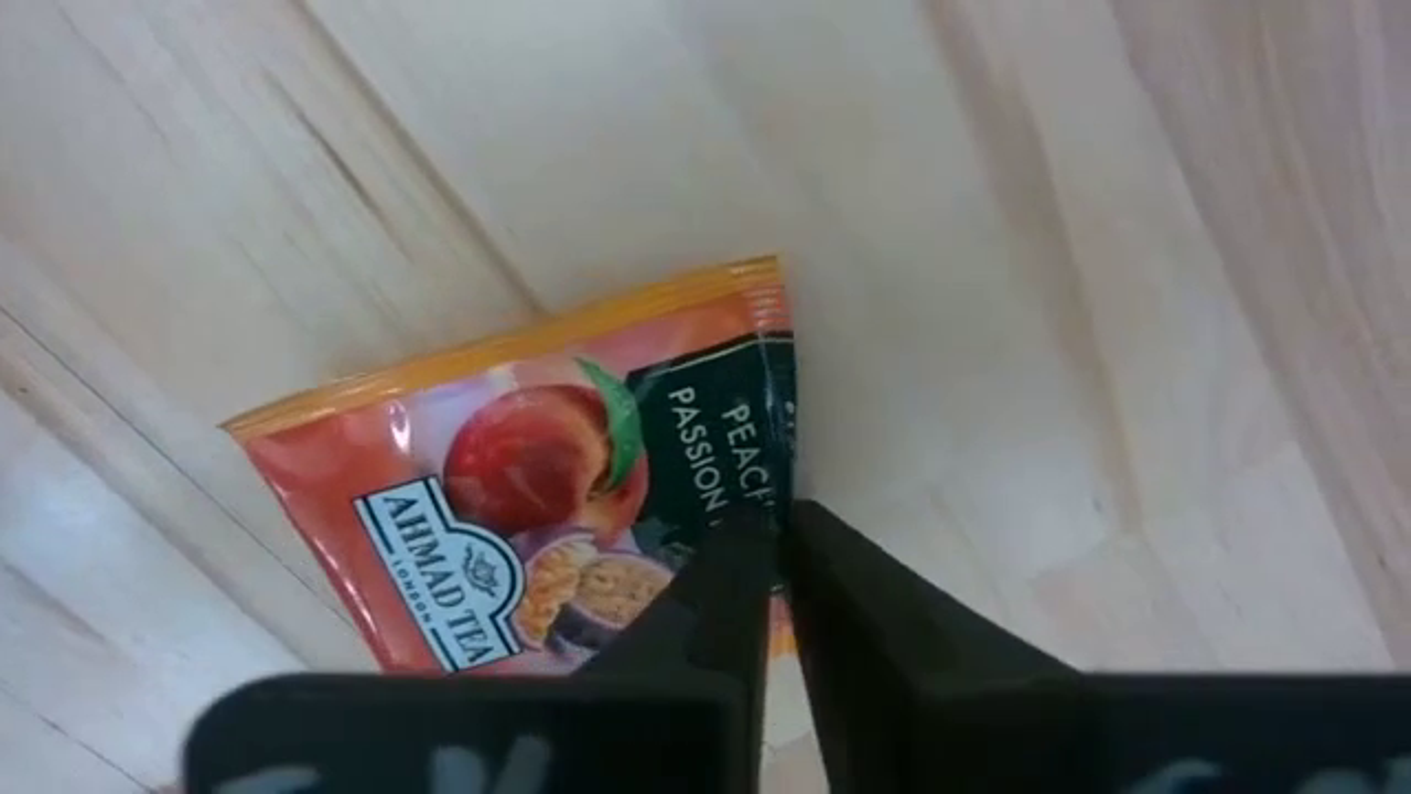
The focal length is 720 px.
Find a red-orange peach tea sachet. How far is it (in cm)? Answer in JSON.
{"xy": [508, 475], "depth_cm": 9.3}
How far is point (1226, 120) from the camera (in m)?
0.08
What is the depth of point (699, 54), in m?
0.08
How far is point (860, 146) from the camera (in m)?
0.08
